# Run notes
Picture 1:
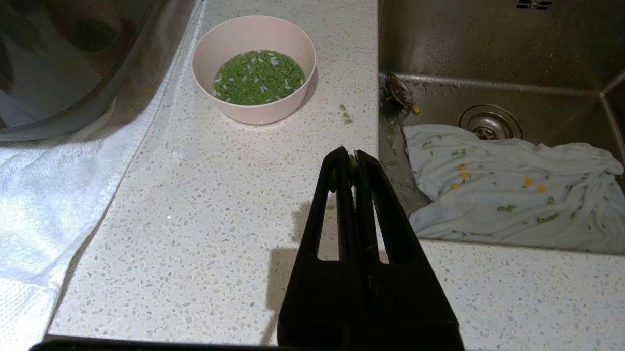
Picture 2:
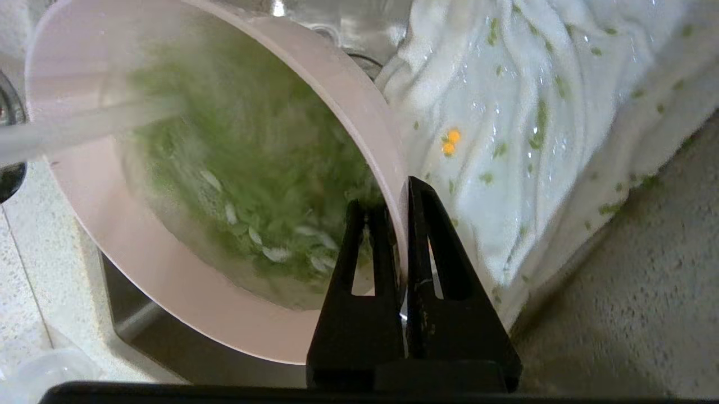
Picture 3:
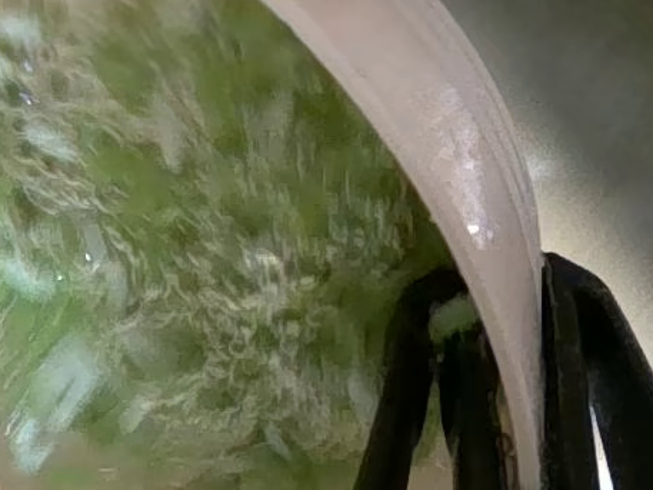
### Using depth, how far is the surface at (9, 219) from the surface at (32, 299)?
About 0.6 inches, straight-line.

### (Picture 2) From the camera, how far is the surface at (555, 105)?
It's about 12.4 inches away.

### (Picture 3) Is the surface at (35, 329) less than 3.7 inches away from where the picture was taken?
No

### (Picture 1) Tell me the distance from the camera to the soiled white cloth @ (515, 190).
The camera is 20.4 inches from the soiled white cloth @ (515, 190).

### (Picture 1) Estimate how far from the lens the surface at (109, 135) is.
The depth is 13.9 inches.

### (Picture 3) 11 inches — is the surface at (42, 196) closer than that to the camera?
Yes

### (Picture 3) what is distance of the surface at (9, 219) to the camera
Maybe 6.9 inches.

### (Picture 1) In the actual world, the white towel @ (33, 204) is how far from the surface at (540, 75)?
Estimated: 30.2 inches.

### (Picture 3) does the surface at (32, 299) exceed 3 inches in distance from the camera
Yes

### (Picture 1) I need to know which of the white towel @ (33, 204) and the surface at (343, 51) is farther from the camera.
The surface at (343, 51).

